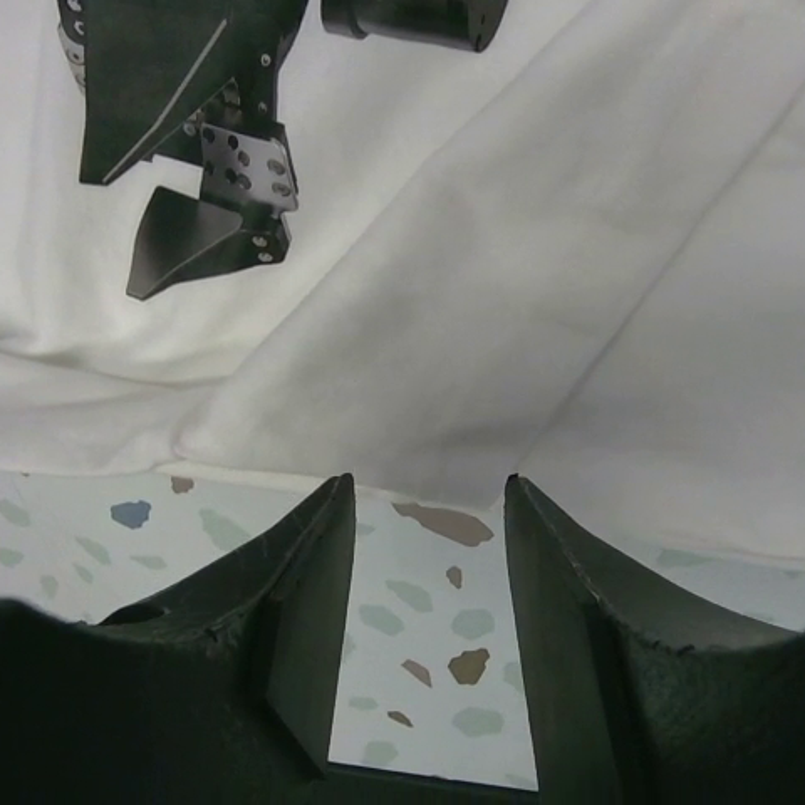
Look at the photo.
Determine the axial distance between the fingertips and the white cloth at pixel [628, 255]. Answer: Only counting the approach direction, the white cloth is forward of the fingertip plane by 3.8 centimeters.
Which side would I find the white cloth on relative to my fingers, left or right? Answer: The white cloth is positioned to the gripper's right.
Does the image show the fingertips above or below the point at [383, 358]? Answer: The fingertips appear below the point at [383, 358] in the image.
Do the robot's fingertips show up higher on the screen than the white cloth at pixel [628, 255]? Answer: No.
